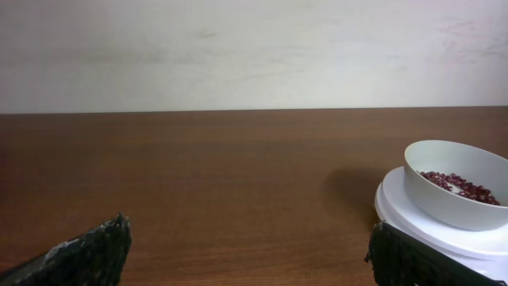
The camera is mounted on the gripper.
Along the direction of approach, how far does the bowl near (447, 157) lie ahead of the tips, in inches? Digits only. 8.4
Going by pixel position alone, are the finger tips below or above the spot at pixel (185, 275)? above
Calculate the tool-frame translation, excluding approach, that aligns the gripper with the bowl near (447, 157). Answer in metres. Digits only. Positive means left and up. -0.245, -0.087
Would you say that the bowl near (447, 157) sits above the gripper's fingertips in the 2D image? yes
